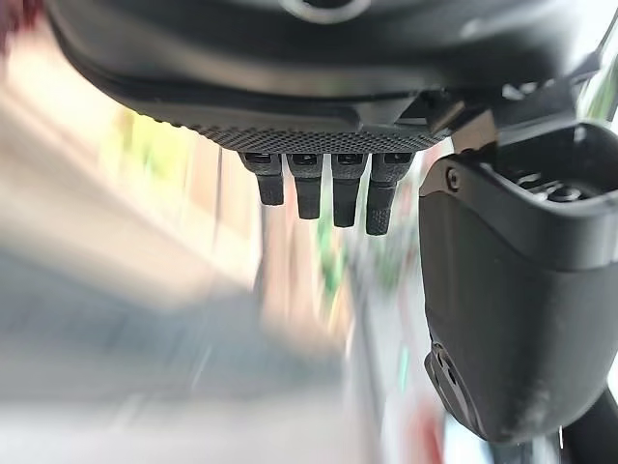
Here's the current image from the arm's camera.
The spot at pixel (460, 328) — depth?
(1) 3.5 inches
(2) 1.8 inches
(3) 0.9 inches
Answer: (1)
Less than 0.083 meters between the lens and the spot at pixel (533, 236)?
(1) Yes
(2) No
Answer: (1)
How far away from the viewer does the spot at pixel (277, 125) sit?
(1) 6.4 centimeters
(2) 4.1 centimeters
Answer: (1)
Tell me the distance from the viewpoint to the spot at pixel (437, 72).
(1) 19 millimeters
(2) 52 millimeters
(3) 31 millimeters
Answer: (2)
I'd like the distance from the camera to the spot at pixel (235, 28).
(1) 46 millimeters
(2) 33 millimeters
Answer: (1)
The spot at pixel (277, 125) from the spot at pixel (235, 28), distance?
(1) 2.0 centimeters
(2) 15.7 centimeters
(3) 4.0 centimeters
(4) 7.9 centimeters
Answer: (1)
